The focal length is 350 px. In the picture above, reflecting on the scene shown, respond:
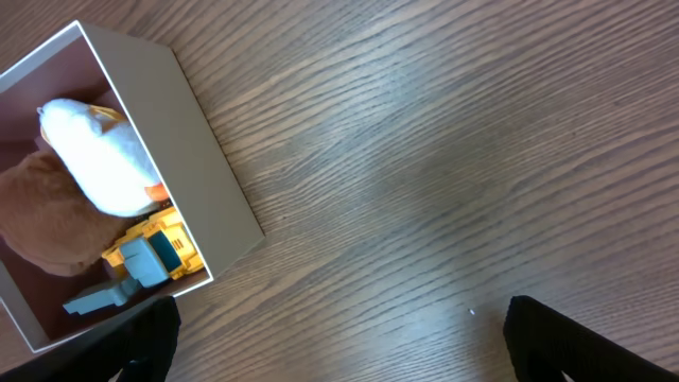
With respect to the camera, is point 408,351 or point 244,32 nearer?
point 244,32

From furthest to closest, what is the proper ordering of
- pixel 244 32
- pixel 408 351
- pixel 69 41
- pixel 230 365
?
1. pixel 230 365
2. pixel 408 351
3. pixel 244 32
4. pixel 69 41

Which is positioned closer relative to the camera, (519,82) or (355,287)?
(519,82)

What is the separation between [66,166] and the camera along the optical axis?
0.278 metres

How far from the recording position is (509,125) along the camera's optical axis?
0.862 ft

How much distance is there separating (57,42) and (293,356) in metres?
0.323

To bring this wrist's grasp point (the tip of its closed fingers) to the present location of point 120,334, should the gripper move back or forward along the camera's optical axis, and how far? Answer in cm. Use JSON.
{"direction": "back", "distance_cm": 2.2}

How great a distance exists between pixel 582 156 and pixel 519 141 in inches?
1.84

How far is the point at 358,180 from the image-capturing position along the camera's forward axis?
0.969ft

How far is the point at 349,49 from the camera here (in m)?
0.276

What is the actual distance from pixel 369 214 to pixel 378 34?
14.7cm

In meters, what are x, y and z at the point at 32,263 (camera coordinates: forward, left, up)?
(0.305, 0.272, -0.066)

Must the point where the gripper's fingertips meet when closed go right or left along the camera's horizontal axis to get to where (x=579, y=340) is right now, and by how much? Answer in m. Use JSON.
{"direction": "right", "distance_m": 0.047}

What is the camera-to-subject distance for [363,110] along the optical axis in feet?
0.929

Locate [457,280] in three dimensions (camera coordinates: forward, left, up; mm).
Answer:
(294, -104, -78)

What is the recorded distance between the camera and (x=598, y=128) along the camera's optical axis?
9.89 inches

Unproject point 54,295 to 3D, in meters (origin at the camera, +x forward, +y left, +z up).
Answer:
(0.310, 0.256, -0.096)

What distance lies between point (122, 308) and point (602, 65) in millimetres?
415

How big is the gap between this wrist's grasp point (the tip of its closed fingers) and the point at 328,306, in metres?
0.240

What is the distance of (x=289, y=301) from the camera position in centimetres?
33.1

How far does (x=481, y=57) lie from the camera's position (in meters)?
0.258

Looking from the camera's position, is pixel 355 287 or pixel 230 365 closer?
pixel 355 287

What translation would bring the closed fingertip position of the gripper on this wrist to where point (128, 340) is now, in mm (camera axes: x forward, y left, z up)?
(-19, 46, 1)

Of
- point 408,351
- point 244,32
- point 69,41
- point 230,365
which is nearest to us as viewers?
point 69,41

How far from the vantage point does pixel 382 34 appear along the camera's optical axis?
0.269m

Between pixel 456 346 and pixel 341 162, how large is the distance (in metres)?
0.193

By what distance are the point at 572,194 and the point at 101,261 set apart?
17.25 inches
